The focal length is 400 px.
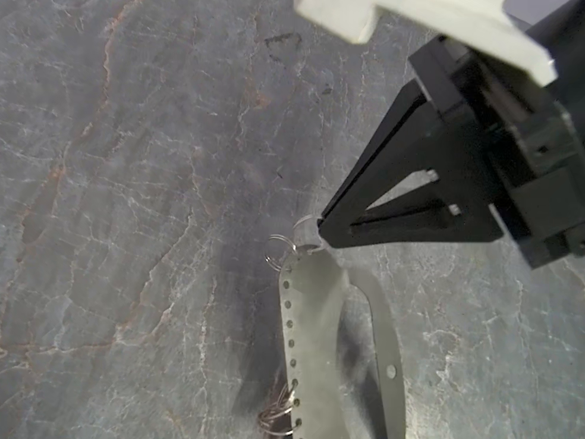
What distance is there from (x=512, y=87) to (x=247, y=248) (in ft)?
0.57

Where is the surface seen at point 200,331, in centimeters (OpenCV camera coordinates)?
(-5.9, 6.7, 24.5)

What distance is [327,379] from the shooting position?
0.25 meters

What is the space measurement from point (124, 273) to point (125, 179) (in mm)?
71

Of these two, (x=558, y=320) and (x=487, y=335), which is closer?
(x=487, y=335)

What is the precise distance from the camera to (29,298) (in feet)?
0.71

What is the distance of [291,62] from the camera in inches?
15.77

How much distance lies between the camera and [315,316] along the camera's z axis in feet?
0.82

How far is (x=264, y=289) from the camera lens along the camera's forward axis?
275 mm

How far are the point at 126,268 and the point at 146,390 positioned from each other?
0.07 metres

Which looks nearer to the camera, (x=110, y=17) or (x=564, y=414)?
(x=564, y=414)

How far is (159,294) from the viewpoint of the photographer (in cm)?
24.8

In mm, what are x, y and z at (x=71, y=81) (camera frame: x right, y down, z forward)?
(-180, -105, 309)

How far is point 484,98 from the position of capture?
0.587 feet

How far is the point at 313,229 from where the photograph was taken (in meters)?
0.31

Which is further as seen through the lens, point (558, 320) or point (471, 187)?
point (558, 320)

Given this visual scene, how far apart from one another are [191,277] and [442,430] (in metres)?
0.18
